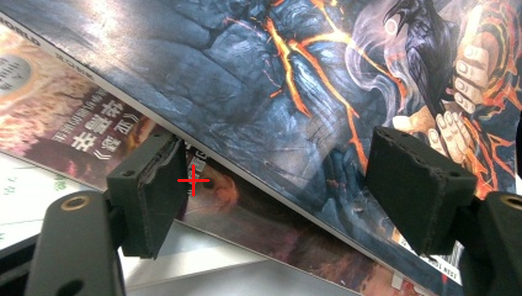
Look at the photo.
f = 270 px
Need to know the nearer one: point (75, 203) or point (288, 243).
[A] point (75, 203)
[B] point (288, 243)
[A]
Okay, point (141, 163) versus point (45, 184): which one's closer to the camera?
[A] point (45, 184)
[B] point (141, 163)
[B]
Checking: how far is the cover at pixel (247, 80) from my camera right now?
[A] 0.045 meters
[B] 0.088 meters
[B]
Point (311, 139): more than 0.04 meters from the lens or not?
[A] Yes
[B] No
[A]
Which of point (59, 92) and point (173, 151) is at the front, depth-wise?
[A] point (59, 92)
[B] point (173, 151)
[B]
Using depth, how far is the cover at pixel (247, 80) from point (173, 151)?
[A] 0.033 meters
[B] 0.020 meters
[A]
